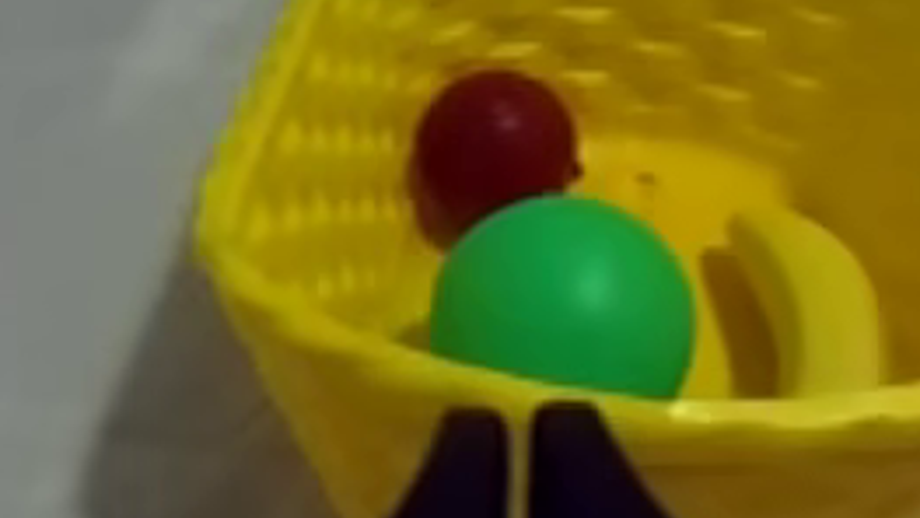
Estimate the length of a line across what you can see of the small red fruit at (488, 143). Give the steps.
Physical size ≈ 4.7 cm
Edge pixels: (419, 175), (565, 108)
Size in pixels = sqrt((565 - 419)^2 + (175 - 108)^2) = 161 px
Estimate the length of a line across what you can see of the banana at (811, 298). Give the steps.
Physical size ≈ 3.0 cm
Edge pixels: (765, 314), (865, 280)
Size in pixels = sqrt((865 - 765)^2 + (314 - 280)^2) = 106 px
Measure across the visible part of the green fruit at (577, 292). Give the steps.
Physical size ≈ 6.2 cm
Edge pixels: (440, 274), (689, 308)
Size in pixels = sqrt((689 - 440)^2 + (308 - 274)^2) = 251 px
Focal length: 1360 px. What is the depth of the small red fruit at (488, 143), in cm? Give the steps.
Distance = focal length * physical size / size in pixels = 1360 * 4.7 / 161 = 39.7 cm
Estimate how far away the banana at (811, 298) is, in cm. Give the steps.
Distance = focal length * physical size / size in pixels = 1360 * 3.0 / 106 = 38.5 cm
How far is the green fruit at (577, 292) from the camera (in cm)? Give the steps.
Distance = focal length * physical size / size in pixels = 1360 * 6.2 / 251 = 33.6 cm
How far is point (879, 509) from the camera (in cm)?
24.4
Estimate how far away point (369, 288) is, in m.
0.375
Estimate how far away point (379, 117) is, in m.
0.390
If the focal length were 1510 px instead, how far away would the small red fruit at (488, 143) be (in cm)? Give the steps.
Distance = focal length * physical size / size in pixels = 1510 * 4.7 / 161 = 44.1 cm
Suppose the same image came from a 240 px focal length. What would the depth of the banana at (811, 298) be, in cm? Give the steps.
Distance = focal length * physical size / size in pixels = 240 * 3.0 / 106 = 6.8 cm
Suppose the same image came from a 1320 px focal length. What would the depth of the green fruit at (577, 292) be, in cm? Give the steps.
Distance = focal length * physical size / size in pixels = 1320 * 6.2 / 251 = 32.6 cm
